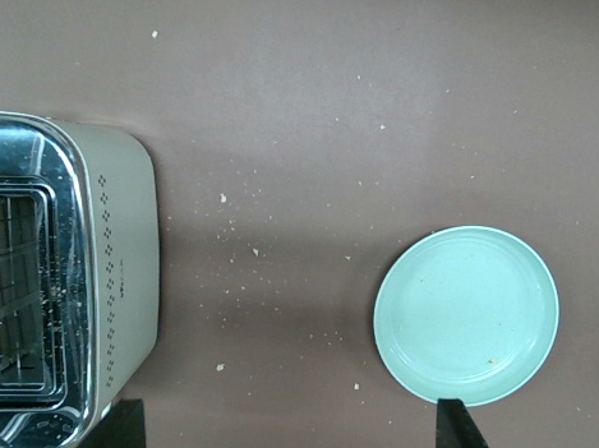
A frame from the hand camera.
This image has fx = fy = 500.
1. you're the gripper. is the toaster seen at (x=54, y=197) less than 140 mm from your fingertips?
nope
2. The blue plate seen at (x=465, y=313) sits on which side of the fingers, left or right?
Right, I think.
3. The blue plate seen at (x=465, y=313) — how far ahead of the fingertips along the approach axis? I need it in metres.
Looks like 0.37 m.
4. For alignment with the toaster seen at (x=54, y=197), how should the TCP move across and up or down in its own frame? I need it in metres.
Move the gripper 0.17 m left and 0.06 m up.
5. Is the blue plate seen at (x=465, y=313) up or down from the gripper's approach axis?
It's down.
